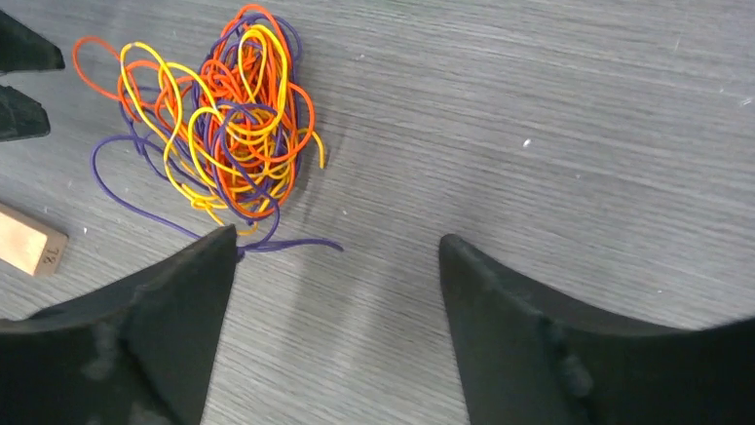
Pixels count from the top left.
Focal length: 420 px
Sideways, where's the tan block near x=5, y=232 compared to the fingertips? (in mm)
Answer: 199 mm left.
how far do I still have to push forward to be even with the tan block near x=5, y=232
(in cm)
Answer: 5.6 cm.
